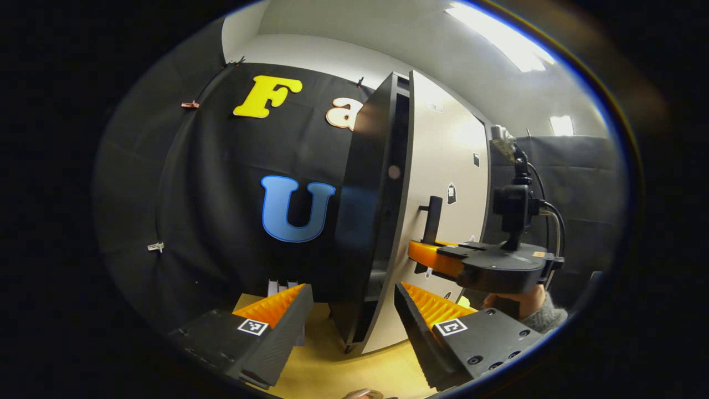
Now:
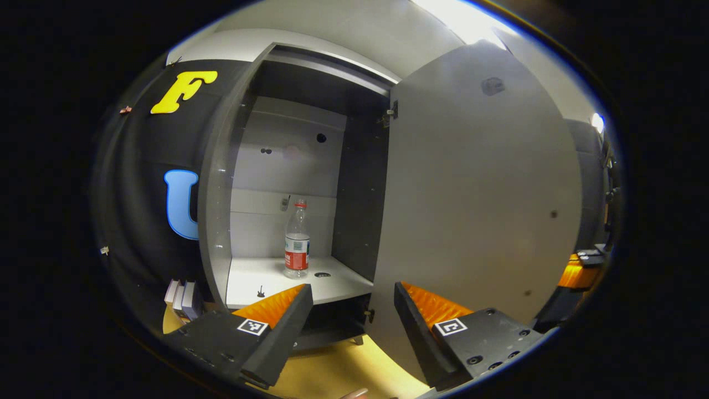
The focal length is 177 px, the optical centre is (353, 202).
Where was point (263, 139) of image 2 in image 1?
hidden
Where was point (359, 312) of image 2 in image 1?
hidden
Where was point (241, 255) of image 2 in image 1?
hidden
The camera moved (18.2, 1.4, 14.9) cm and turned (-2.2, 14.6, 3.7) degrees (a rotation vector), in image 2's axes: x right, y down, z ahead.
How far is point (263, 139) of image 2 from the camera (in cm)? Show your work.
Same point in image 1: hidden, so can't triangulate
Depth by eye ≈ 47.6 cm
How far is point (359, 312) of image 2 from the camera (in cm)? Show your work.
Same point in image 1: hidden, so can't triangulate
Depth by eye ≈ 42.4 cm
